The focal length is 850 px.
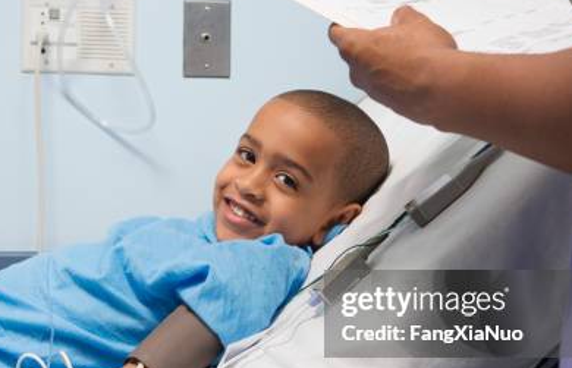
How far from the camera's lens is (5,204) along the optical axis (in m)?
1.59

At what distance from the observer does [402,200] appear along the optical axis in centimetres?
102

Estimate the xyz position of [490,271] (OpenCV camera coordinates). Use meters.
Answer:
(0.19, 0.08, 0.81)

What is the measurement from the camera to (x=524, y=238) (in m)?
0.81

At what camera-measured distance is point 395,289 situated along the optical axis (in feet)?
2.72

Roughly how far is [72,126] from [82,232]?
20 centimetres

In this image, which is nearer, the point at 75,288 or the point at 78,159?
the point at 75,288

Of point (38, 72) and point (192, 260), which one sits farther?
point (38, 72)

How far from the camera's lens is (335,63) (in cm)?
171

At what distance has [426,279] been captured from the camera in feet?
2.68

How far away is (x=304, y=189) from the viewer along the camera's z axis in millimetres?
1165

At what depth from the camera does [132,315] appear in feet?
3.41

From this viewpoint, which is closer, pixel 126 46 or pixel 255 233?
pixel 255 233

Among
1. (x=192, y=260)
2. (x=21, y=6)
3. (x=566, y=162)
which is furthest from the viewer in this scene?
(x=21, y=6)

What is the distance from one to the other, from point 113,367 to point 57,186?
64 centimetres

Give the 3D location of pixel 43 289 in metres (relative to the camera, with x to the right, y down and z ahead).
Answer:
(-0.32, 0.14, 1.08)

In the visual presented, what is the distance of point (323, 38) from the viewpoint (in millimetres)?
1702

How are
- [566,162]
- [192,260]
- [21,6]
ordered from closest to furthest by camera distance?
[566,162] < [192,260] < [21,6]

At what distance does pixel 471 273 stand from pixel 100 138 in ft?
3.20

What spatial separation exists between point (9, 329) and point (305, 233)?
413mm

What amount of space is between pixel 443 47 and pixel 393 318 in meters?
0.31

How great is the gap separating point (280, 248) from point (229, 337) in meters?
0.16

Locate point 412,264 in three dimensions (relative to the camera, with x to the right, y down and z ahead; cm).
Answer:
(12, 8, 83)
